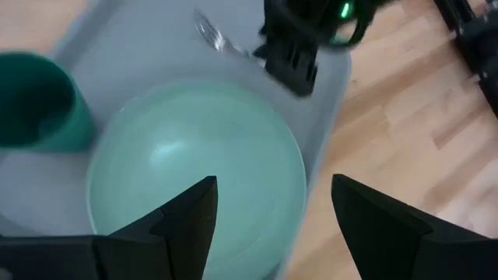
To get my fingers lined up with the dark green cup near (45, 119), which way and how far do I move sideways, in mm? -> 239 to the left
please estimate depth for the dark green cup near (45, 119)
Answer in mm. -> 276
